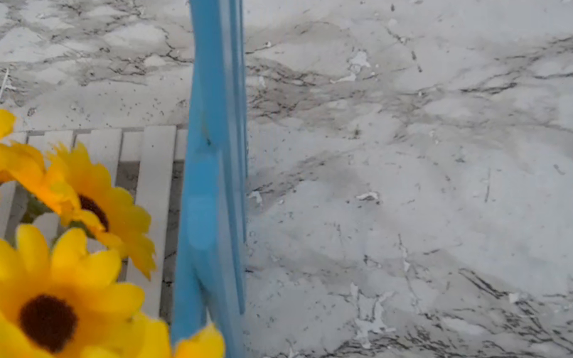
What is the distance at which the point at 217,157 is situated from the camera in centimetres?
10.2

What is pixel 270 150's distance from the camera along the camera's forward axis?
29.6cm

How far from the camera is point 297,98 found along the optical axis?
12.43 inches

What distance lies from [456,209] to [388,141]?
0.051m

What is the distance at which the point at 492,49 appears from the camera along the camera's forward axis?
339mm

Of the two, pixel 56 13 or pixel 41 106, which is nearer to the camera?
pixel 41 106

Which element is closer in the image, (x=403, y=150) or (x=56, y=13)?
(x=403, y=150)

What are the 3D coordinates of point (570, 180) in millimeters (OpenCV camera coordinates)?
(142, 4, 296)

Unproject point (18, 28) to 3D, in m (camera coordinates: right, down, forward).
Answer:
(-0.201, -0.107, 0.338)

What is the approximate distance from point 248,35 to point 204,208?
10.37 inches

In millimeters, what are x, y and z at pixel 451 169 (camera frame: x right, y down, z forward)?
(85, -2, 295)

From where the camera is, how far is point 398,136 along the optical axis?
1.000ft

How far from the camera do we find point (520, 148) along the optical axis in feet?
0.999

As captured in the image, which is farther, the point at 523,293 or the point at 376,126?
the point at 376,126

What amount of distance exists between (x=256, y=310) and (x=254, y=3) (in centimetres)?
20.7

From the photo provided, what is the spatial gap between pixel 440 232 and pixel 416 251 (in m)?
0.016

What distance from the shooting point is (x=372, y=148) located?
11.81 inches

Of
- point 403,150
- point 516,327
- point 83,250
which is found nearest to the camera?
point 83,250

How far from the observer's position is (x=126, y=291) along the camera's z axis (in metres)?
0.098

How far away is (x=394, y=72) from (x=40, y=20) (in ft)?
0.825

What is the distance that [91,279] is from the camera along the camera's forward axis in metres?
0.096

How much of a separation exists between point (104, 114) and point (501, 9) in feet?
0.844

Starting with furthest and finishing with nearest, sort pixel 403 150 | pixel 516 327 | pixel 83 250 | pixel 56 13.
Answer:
pixel 56 13 → pixel 403 150 → pixel 516 327 → pixel 83 250
